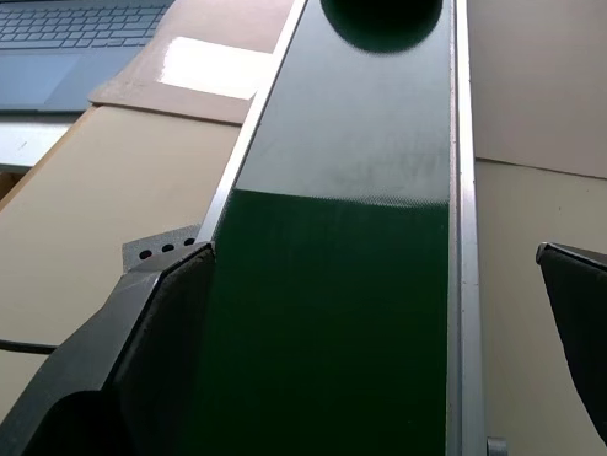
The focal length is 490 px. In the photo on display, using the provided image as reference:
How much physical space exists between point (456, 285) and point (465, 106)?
3.49 inches

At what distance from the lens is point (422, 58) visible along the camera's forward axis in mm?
228

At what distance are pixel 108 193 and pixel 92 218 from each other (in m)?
0.019

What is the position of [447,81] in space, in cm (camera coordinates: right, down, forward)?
(6.4, -6.5, 21.3)

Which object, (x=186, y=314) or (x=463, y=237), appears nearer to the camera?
(x=186, y=314)

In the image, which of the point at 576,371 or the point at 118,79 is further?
the point at 118,79

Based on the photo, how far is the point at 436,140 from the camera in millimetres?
189

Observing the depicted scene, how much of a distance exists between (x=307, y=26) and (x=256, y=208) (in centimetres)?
13.0

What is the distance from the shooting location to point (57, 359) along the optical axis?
0.064m

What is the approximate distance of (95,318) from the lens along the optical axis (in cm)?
7.0

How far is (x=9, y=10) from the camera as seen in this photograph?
62.7 cm

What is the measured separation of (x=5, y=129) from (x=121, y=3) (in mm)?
235

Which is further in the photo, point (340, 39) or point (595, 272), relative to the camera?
point (340, 39)

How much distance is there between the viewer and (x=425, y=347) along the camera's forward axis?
0.448 feet

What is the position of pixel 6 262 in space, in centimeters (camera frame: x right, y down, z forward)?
(-14.8, 1.7, 25.1)

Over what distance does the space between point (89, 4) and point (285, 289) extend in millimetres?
602

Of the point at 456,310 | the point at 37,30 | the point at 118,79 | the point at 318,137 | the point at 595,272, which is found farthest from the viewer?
the point at 37,30

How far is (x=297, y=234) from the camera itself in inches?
6.63

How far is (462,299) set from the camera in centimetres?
13.9

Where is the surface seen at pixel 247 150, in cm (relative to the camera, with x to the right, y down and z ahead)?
(-2.2, -3.1, 19.8)

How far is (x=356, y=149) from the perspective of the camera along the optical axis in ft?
0.632

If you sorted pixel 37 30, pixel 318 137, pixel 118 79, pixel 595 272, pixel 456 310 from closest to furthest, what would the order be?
pixel 595 272, pixel 456 310, pixel 318 137, pixel 118 79, pixel 37 30

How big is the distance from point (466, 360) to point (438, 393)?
12 millimetres
